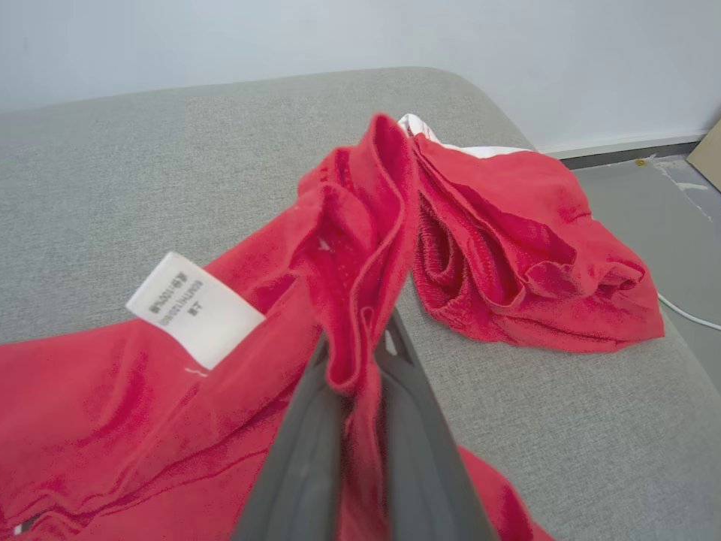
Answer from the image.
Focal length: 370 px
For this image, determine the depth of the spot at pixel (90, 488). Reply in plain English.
The spot at pixel (90, 488) appears at a camera distance of 156 millimetres.
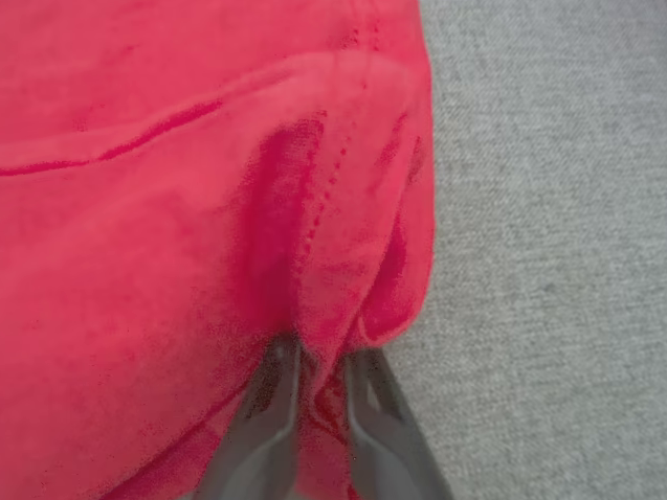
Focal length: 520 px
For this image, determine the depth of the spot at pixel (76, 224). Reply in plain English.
The spot at pixel (76, 224) appears at a camera distance of 107 millimetres.
